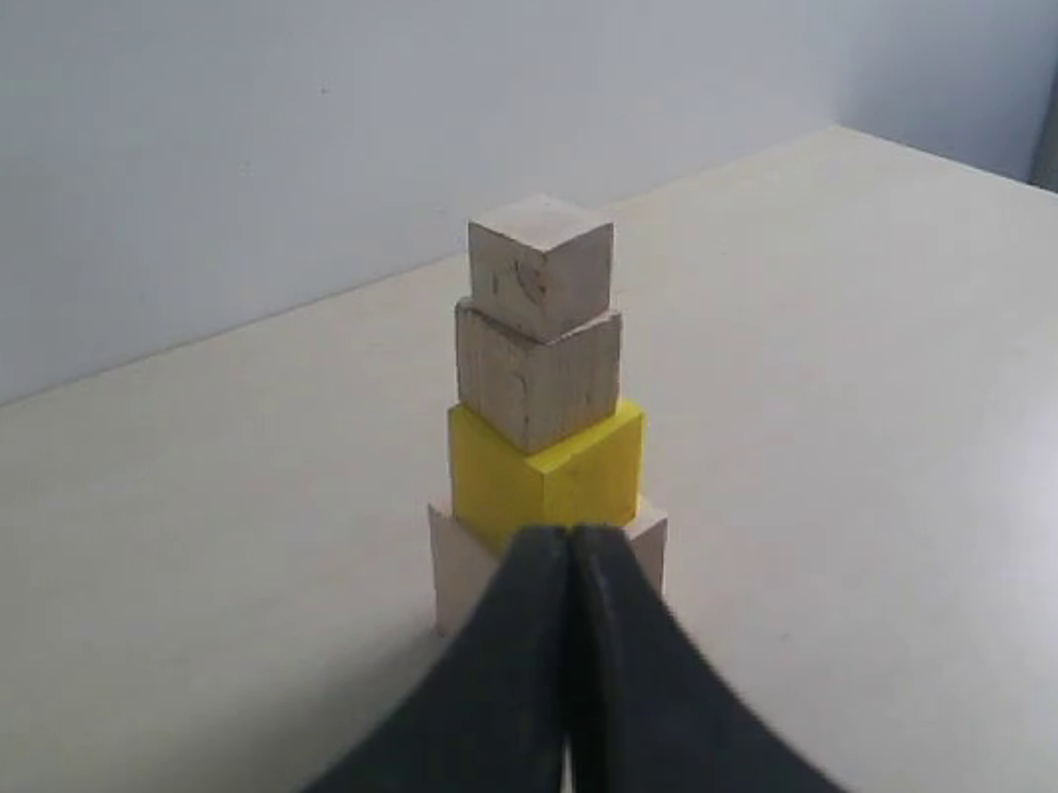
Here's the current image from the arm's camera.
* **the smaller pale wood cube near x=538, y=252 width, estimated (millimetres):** 54
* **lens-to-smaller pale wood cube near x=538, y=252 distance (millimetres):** 349
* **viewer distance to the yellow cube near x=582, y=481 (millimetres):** 401
